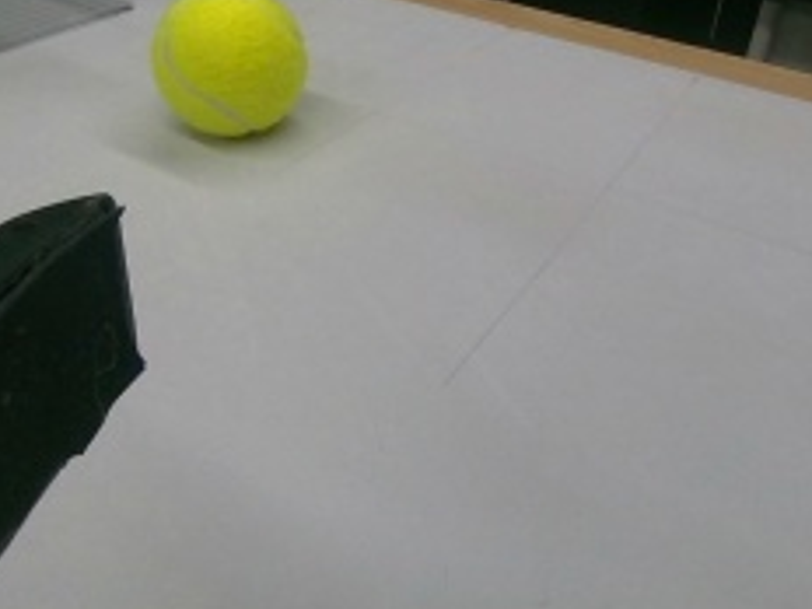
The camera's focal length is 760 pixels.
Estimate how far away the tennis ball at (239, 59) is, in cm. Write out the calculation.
True size ≈ 6.2 cm
Edge pixels: (152, 59), (306, 59)
Size in pixels = 306 − 152 = 154 px
Depth = focal length × true size / size in pixels = 760 × 6.2 / 154 = 30.6 cm
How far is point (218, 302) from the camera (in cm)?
24.7
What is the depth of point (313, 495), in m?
0.189
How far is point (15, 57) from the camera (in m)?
0.403
